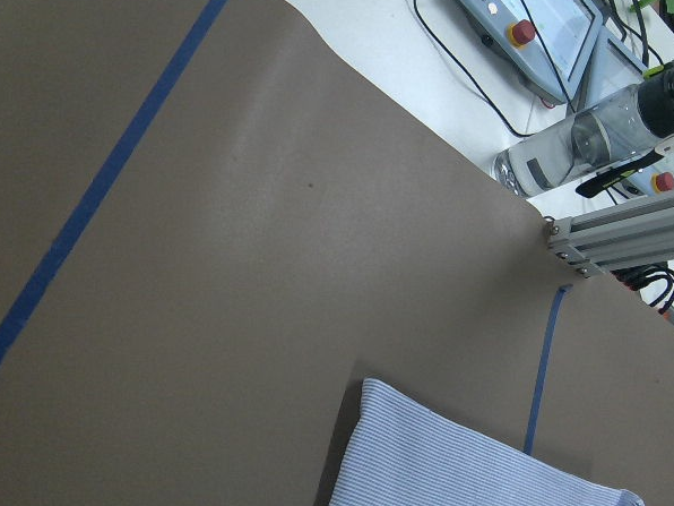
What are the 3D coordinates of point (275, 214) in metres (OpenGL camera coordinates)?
(-0.044, 0.027, -0.372)

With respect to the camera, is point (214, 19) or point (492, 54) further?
point (492, 54)

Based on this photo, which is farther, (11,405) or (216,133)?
(216,133)

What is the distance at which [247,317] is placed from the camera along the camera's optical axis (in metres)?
0.346

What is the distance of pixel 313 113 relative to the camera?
1.330 ft

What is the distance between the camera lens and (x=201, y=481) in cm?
31.1

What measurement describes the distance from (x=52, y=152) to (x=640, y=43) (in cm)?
99.8

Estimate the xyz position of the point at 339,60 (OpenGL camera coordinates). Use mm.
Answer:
(2, 156, -429)

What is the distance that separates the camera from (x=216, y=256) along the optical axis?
34.3 cm

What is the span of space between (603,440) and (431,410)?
0.222 meters

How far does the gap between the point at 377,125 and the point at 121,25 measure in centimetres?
20.2

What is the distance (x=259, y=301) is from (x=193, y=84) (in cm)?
15.4

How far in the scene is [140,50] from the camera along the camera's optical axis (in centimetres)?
34.4

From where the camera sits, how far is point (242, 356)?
0.339 metres

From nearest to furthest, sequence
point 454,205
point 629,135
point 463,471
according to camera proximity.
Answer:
point 463,471 < point 454,205 < point 629,135

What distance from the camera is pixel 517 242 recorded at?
0.500 meters

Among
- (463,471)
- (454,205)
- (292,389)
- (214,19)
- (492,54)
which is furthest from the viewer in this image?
(492,54)

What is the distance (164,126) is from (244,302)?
126 mm

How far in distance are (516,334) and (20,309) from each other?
38.7cm

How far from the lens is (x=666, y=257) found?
46.2 centimetres

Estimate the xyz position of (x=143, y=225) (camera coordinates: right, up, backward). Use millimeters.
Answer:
(-119, 17, -322)

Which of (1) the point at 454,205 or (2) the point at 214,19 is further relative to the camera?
(1) the point at 454,205

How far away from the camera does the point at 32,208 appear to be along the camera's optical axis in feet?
0.960
